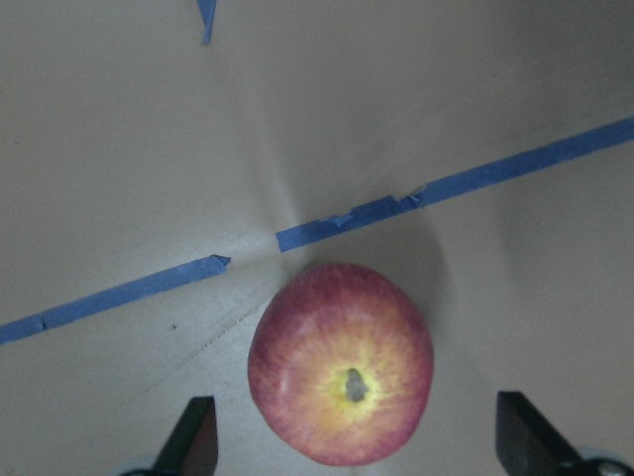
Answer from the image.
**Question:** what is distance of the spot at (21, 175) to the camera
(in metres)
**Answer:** 0.230 m

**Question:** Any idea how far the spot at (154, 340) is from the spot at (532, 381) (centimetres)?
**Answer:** 18.7 cm

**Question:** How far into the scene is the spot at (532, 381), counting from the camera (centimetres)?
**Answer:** 22.0 cm

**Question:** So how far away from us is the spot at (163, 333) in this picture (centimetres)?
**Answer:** 23.3 cm

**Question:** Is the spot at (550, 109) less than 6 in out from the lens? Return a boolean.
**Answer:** false

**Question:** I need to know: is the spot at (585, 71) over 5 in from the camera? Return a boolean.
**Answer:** true

